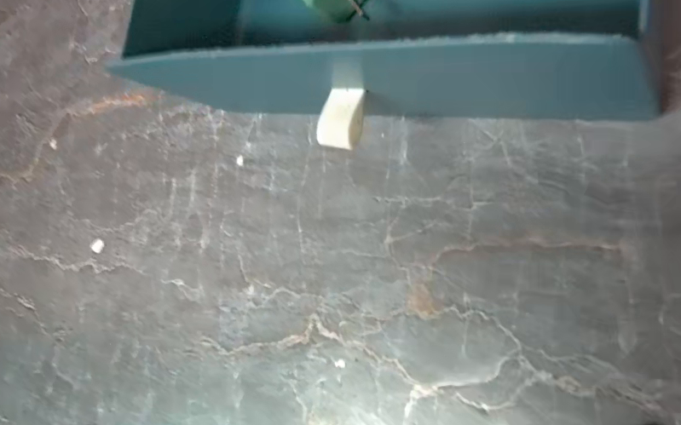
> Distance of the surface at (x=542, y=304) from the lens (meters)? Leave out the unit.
0.184
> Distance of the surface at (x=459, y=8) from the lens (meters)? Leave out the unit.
0.208
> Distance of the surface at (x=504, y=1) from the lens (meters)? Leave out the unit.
0.199
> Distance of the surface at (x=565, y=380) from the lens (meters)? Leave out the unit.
0.178
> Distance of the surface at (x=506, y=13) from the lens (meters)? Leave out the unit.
0.198
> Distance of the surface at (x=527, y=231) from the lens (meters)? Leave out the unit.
0.189
